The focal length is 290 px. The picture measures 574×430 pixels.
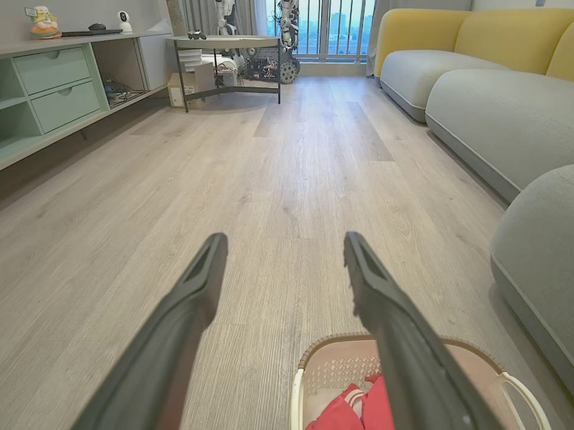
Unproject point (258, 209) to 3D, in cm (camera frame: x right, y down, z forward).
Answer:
(-10.5, -2.0, 104.4)

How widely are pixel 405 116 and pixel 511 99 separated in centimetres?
107.3

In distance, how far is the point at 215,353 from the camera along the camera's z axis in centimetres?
59.9

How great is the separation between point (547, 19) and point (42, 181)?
270.5 centimetres

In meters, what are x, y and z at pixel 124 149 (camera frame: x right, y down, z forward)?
(-0.873, -0.356, 1.561)

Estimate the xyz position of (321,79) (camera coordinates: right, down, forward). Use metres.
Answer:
(0.390, -1.570, 3.293)

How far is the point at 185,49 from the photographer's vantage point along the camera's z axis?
196.5 centimetres

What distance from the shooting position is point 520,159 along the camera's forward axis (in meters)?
0.901

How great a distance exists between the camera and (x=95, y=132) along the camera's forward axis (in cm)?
181.2

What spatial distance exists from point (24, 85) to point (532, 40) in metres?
2.516

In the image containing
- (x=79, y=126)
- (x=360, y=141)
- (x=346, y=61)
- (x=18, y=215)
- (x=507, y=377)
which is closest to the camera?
(x=507, y=377)

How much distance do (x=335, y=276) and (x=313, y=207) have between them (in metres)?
0.343

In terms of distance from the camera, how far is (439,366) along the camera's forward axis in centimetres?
6.2

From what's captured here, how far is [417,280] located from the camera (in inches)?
29.62

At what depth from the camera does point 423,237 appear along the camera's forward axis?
89.9 centimetres

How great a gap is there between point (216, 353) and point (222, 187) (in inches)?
28.26

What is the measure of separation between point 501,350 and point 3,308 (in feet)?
3.777

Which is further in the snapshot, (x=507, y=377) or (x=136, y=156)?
(x=136, y=156)

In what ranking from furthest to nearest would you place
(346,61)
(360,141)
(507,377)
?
1. (346,61)
2. (360,141)
3. (507,377)

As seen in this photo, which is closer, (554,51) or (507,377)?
(507,377)

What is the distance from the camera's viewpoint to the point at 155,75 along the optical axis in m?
1.964

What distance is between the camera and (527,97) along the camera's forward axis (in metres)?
0.974

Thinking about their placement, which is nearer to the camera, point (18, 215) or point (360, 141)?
point (18, 215)
